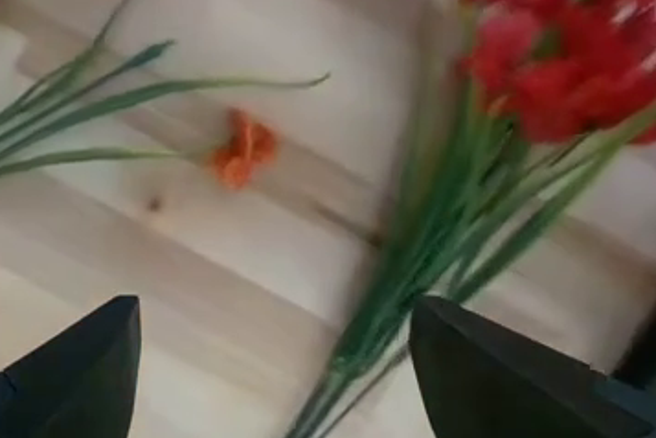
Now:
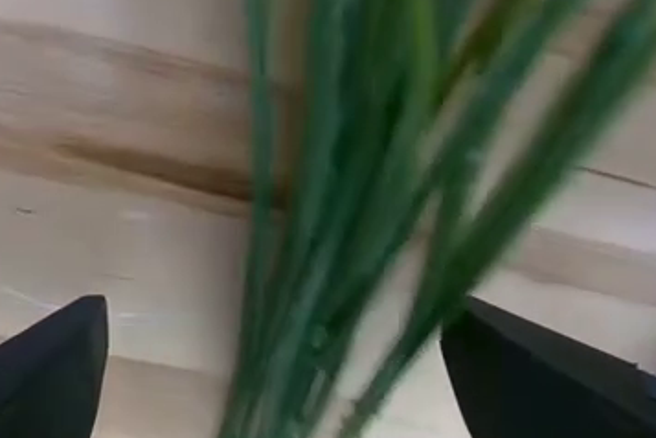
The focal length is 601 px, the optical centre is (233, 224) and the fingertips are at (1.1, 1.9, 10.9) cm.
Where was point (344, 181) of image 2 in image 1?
[424, 249]
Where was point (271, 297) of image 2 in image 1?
[370, 291]
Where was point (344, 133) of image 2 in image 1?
[432, 227]
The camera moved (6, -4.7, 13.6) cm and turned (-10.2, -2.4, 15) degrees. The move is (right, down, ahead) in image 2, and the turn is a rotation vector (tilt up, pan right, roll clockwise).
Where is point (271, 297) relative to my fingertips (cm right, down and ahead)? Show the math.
Same point in image 1: (370, 291)
Lens distortion: small
Without the rotation = (370, 291) rotated by (10.2, 2.4, -15) degrees = (396, 143)
Shift in y = 143 − 297 = -154 px
Pixels from centre = 143 − 224 = -81 px
Depth = (focal length × move down − pixels from centre × move ahead) ÷ shift = (601 × (-4.7) − (-81) × 13.6) ÷ (-154) = (-2824.7 − (-1101.6)) ÷ (-154) = -1723.1 ÷ (-154) = 11.2 cm
Right of the camera = (x − centre x) × depth ÷ focal length = (271 − 233) × 11.2 ÷ 601 = 0.7 cm
Down from the camera = (y − centre y) × depth ÷ focal length = (297 − 224) × 11.2 ÷ 601 = 1.4 cm
Offset = (right, down, depth) − fingertips = (0.7, 1.4, 11.2) − (1.1, 1.9, 10.9) = (-0.4, -0.5, 0.3) cm
Between the fingers? yes
